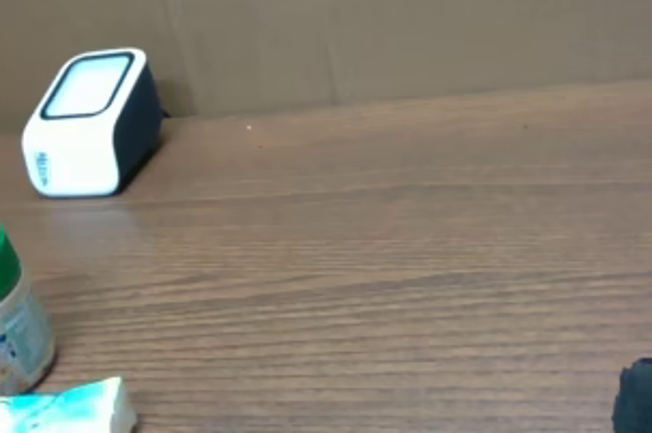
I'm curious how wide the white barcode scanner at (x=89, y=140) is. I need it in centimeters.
The white barcode scanner at (x=89, y=140): about 11.1cm.
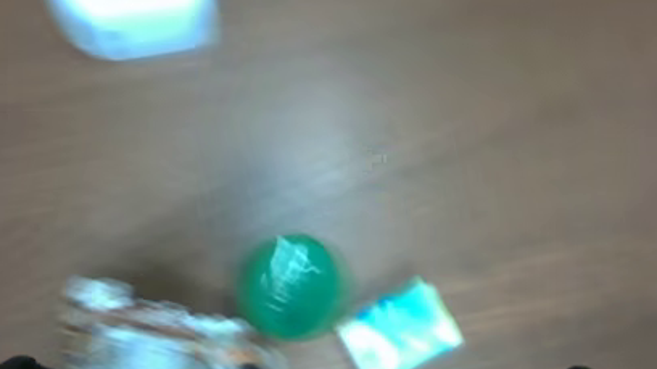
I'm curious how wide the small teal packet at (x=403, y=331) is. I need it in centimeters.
The small teal packet at (x=403, y=331): about 5.6cm.
